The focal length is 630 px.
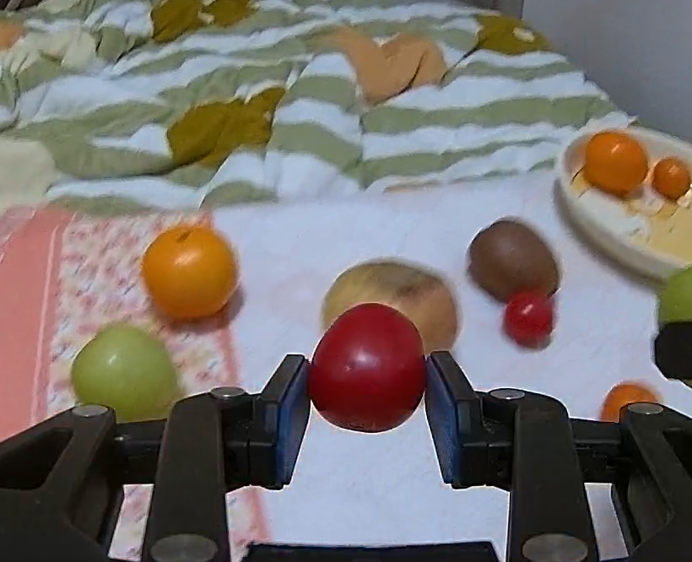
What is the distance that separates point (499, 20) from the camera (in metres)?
1.269

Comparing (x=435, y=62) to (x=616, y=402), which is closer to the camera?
(x=616, y=402)

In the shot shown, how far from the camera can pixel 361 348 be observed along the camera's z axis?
0.148 metres

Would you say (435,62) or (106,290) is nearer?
(106,290)

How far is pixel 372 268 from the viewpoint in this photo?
1.092 feet

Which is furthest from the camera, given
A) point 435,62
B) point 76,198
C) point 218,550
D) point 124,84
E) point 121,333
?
point 435,62

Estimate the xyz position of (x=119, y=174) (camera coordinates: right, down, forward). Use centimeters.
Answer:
(-29.4, -13.4, 77.4)

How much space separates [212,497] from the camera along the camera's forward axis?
0.078m

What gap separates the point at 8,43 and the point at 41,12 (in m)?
0.209

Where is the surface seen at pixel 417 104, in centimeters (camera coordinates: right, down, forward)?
(11.5, -28.4, 98.8)

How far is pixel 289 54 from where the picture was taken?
1.054 metres

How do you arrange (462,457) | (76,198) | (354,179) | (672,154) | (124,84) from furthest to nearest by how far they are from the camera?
(124,84) → (354,179) → (76,198) → (672,154) → (462,457)

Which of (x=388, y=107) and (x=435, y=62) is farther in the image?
(x=435, y=62)

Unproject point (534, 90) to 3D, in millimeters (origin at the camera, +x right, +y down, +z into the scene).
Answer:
(327, -327, 1027)

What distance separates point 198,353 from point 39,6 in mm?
1160

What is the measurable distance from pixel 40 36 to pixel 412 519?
42.17 inches

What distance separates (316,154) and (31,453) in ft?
2.294

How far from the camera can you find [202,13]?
1221 millimetres

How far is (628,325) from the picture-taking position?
1.299 feet

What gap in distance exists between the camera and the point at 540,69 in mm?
1084

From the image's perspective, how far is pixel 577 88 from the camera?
1029 mm

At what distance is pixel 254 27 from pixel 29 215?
81.1 centimetres

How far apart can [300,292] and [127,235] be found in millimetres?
130
